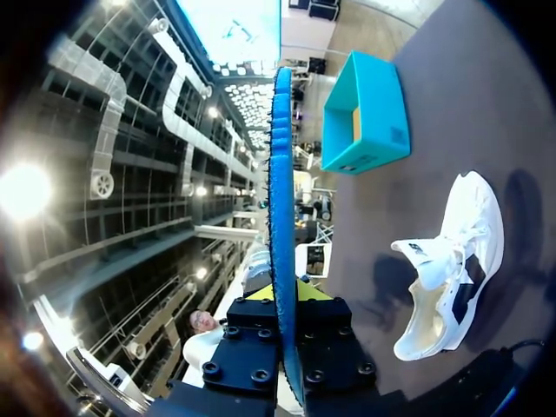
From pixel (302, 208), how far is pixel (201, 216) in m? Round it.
4.5 m
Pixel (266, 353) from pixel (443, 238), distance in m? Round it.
0.2 m
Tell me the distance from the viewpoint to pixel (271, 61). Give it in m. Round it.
4.6 m
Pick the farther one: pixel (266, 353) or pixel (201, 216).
pixel (201, 216)
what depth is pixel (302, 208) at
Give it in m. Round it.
3.6 m
